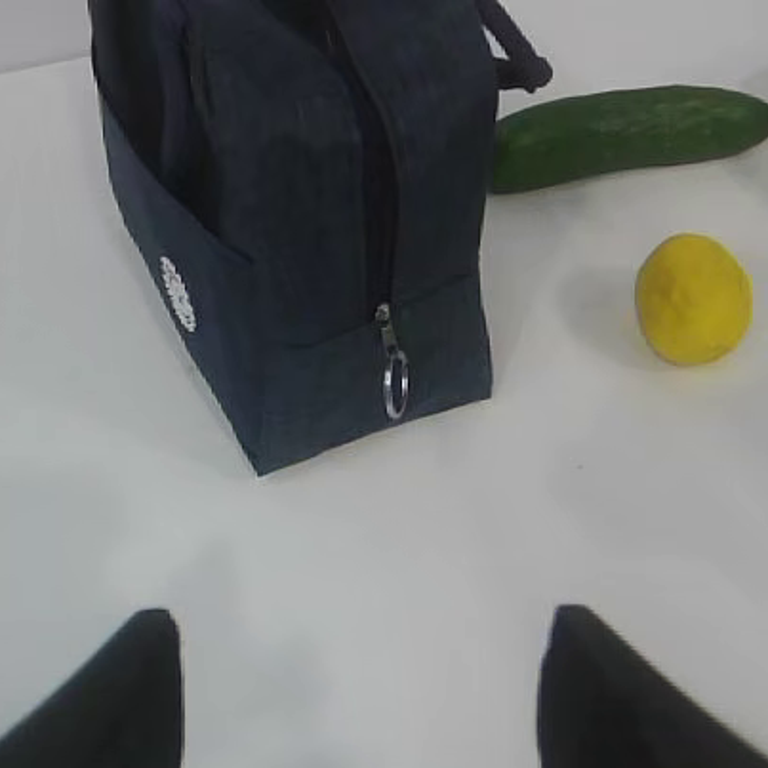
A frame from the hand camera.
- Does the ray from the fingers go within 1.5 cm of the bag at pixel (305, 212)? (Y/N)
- N
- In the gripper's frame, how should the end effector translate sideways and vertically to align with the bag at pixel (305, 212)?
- You'd move 1.5 cm left and 2.8 cm up.
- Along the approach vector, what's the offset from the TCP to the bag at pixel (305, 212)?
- The bag at pixel (305, 212): 21.2 cm.
